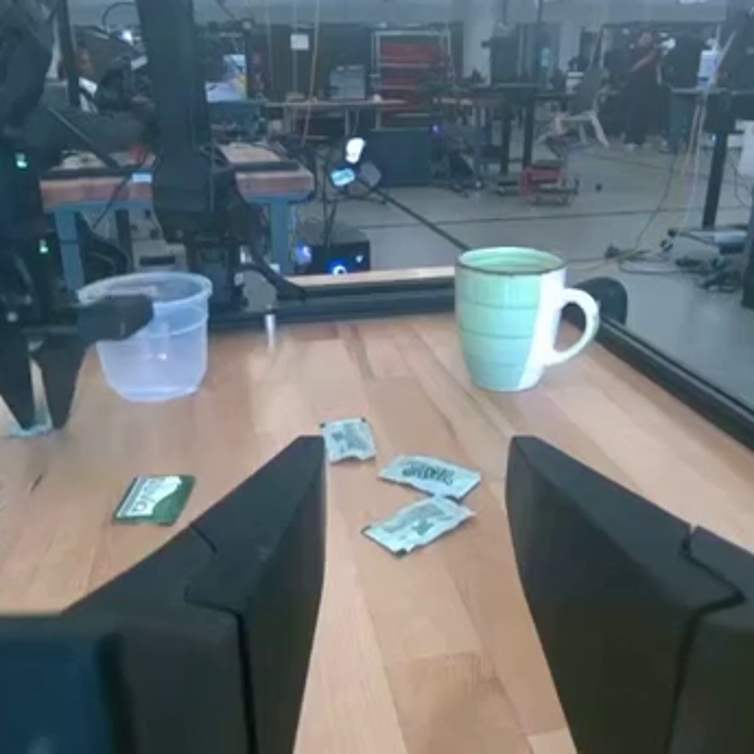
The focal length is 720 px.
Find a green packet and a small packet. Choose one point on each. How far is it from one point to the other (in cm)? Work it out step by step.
Green packet: pixel (156, 495), depth ≈ 45.1 cm
Small packet: pixel (442, 479), depth ≈ 46.3 cm
Difference across the image ≈ 18.2 cm
Depth difference = 46.3 - 45.1 = 1.2 cm
Distance = √(difference across the image² + depth difference²) = √(18.2² + 1.2²) = 18.2 cm
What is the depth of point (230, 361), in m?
0.671
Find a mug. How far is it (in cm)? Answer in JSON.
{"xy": [512, 280], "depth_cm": 54.3}
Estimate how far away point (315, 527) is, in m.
0.088
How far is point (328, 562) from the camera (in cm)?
38.8
